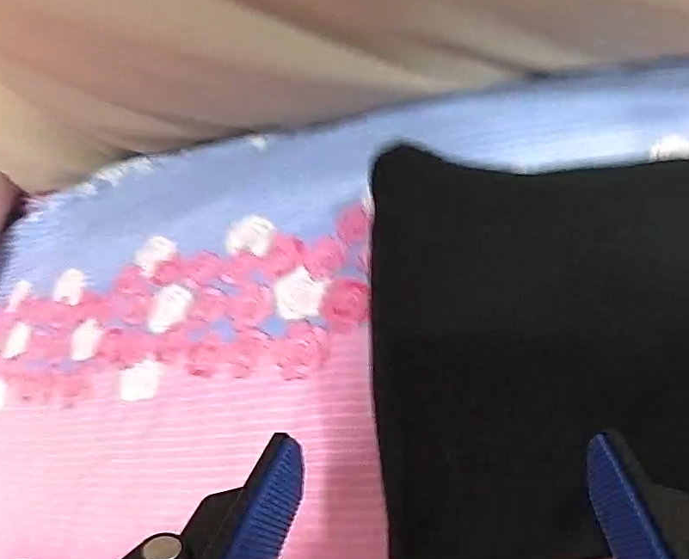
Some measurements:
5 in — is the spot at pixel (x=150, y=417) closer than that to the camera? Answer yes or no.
no
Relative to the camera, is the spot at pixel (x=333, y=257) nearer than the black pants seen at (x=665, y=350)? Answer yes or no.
no
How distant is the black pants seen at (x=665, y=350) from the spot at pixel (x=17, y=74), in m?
0.471 m
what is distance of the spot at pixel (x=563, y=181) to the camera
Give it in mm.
274 mm
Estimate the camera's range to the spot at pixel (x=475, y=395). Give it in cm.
22.9 cm
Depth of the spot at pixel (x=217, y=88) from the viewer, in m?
0.366 m
